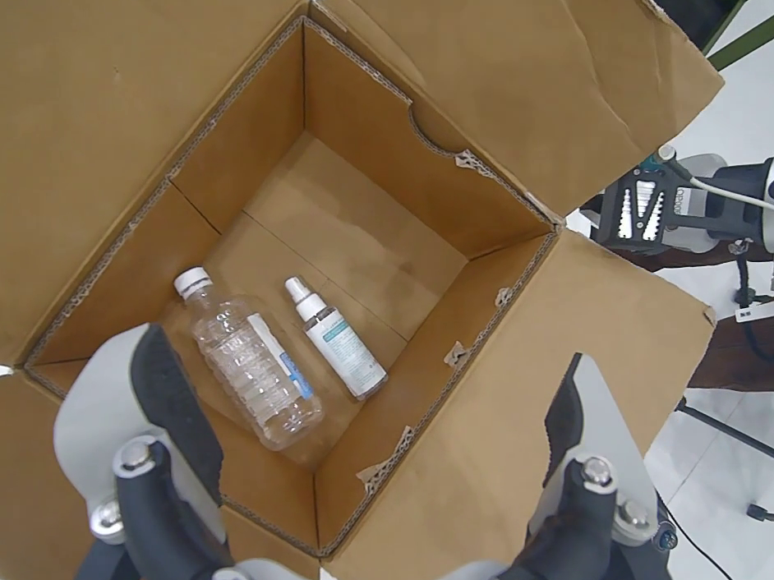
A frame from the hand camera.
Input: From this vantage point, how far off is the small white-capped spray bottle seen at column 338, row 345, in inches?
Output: 15.2 in
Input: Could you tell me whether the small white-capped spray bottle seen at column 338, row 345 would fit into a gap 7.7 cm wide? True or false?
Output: true
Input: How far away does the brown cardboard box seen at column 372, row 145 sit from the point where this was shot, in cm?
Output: 35.3 cm
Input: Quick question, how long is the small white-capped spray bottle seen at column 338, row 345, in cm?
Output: 14.1 cm
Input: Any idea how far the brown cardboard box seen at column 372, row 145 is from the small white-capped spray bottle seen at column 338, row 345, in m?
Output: 0.187 m
